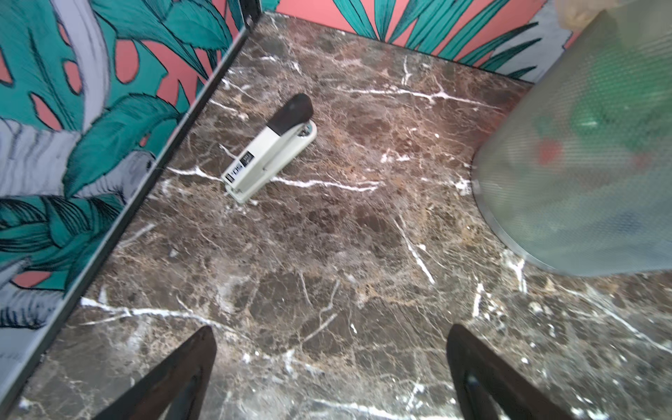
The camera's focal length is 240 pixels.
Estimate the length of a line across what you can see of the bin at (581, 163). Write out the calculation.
True size ≈ 22.7 cm
Edge pixels: (571, 45), (571, 275)
Size in the image = 275 - 45 = 230 px
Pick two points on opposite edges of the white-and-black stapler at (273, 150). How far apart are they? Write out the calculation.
True size ≈ 5.4 cm
Edge pixels: (258, 134), (286, 164)
Size in the image = √((286 - 258)² + (164 - 134)²) = 41 px
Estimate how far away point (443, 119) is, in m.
0.38
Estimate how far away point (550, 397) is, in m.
0.25
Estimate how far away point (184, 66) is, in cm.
37.2
